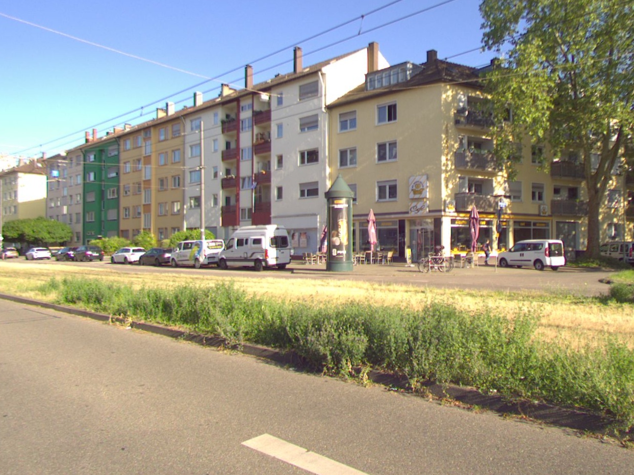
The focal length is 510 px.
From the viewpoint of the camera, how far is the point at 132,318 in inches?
372

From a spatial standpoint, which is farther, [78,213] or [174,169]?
[78,213]

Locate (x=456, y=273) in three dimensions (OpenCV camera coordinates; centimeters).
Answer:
(743, 187, 2651)

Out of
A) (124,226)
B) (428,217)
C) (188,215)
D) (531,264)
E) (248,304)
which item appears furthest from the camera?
(124,226)

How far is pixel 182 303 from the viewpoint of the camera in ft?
29.7

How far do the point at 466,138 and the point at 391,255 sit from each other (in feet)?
31.6

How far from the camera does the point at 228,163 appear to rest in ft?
174

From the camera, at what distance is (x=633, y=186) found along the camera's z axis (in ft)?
141

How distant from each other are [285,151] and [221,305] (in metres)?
37.6

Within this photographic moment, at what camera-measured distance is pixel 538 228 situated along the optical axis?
37864 mm

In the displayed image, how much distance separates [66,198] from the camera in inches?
3301

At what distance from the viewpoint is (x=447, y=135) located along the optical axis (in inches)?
1346

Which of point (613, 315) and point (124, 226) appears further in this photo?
point (124, 226)

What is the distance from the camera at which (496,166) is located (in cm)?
3491

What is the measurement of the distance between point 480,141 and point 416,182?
6.16 meters

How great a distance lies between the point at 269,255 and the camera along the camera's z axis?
104ft

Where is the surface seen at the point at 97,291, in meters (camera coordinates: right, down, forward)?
(-4.80, 1.14, 11.81)

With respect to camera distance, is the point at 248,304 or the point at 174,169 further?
the point at 174,169

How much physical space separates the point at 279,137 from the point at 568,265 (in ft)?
86.1

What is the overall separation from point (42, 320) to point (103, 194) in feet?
221

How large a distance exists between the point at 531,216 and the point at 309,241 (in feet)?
58.9

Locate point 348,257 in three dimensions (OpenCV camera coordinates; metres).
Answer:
(1.82, 1.07, 28.39)

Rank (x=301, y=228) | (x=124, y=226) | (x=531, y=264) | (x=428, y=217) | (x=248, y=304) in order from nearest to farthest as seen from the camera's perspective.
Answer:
1. (x=248, y=304)
2. (x=531, y=264)
3. (x=428, y=217)
4. (x=301, y=228)
5. (x=124, y=226)
